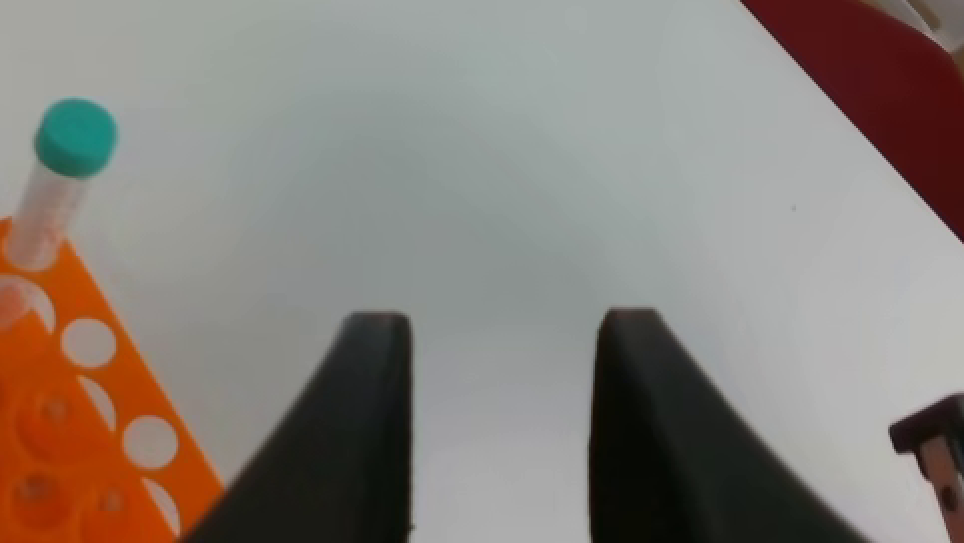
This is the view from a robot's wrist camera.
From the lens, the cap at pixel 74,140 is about 31.5 centimeters away.
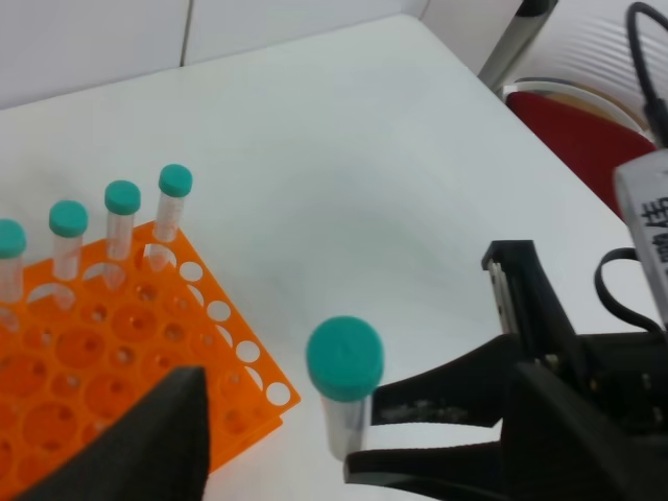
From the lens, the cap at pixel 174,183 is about 38.6 centimeters away.
